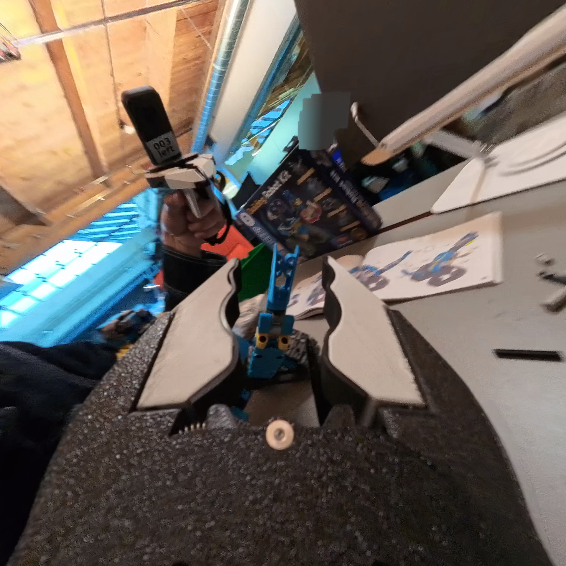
Question: The kit box at <306, 208> further away than the spot at <89, 333>? Write 1 for yes and 0 for no.
Answer: 0

Question: For the spot at <357, 241> and the open booklet at <429, 260>, how much farther from the camera is the first? Report lengths in meters. Tell me briefly.
Answer: Close to 0.21 m.

Question: how far between the open booklet at <429, 260> and the kit box at <306, 208>
Report lengths in meters. Tell me briefly.
Answer: I get 0.28 m.

Question: How far is the spot at <309, 87> from where the picture was taken? Report lengths in meters. Tell me briefly.
Answer: The camera is 3.70 m from the spot at <309, 87>.

Question: If I'm looking through this camera, how far away is the spot at <260, 83>? Report lengths in meters. Tell me briefly.
Answer: Approximately 4.00 m.

